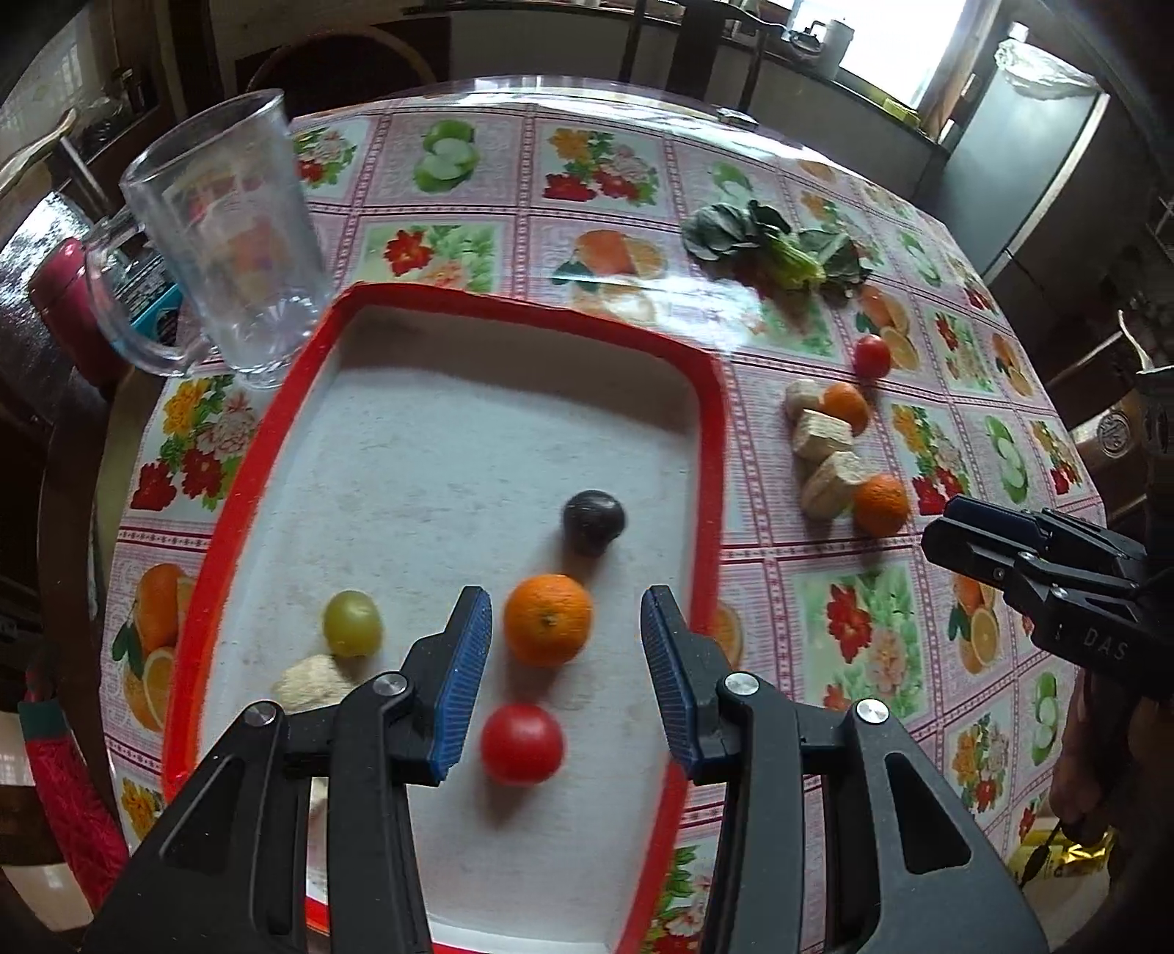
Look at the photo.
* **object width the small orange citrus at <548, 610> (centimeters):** 3
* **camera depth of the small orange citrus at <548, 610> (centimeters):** 16
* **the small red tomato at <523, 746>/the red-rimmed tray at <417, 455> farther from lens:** red-rimmed tray
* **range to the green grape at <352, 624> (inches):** 6
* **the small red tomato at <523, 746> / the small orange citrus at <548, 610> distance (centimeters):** 5
